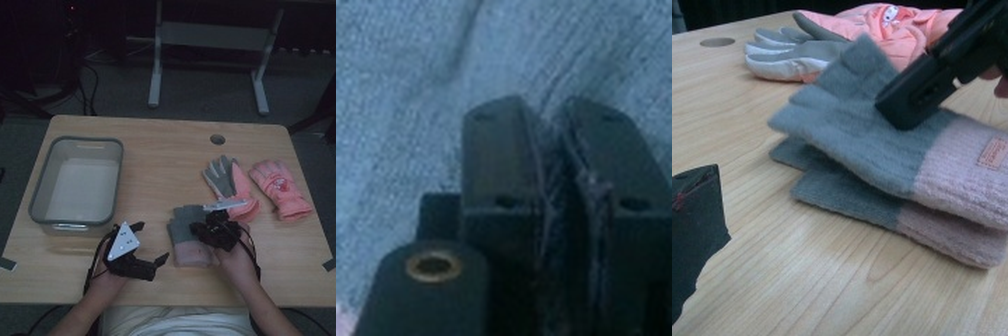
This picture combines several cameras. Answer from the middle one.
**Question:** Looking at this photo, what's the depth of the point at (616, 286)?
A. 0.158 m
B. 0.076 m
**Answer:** B. 0.076 m

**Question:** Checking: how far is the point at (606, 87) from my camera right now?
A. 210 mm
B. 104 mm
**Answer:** B. 104 mm

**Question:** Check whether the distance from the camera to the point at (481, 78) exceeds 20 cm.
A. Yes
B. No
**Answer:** B. No

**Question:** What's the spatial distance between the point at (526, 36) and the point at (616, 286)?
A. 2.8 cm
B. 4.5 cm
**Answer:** B. 4.5 cm

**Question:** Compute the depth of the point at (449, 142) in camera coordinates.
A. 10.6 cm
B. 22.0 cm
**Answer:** A. 10.6 cm

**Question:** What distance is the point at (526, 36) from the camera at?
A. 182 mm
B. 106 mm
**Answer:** B. 106 mm

